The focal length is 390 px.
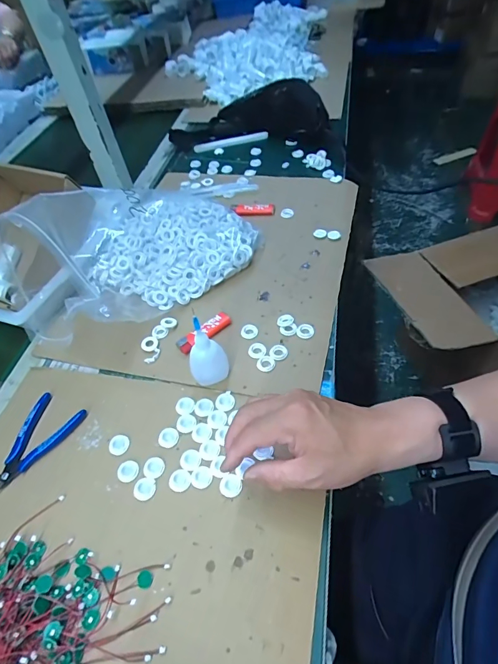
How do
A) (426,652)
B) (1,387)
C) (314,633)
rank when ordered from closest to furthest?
1. (314,633)
2. (426,652)
3. (1,387)

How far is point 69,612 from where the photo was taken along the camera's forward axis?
0.35m

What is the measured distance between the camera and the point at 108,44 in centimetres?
124.6

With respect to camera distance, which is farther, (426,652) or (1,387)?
(1,387)

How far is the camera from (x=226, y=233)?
2.026ft

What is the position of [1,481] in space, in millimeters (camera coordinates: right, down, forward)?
(-277, 168, 437)

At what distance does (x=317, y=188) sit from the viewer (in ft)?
2.45

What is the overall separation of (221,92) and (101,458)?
101.7 centimetres

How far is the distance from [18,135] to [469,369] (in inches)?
59.21

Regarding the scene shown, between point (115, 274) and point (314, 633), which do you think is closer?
point (314, 633)

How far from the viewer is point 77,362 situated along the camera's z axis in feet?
1.78

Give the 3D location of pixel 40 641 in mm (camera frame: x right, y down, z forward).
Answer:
(-178, 265, 333)

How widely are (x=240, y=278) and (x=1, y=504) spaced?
0.42m

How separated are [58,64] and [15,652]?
0.72 meters

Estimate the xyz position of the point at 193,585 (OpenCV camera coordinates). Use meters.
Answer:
(-0.051, 0.233, 0.358)

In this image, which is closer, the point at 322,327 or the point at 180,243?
the point at 322,327

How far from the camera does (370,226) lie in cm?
179.6

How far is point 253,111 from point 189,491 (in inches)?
34.28

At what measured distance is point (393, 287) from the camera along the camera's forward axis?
0.91 metres

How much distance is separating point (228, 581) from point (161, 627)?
66 mm

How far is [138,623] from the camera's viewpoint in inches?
13.49

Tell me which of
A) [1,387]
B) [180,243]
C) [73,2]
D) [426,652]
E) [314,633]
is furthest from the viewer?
[73,2]

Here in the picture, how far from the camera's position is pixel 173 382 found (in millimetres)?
501
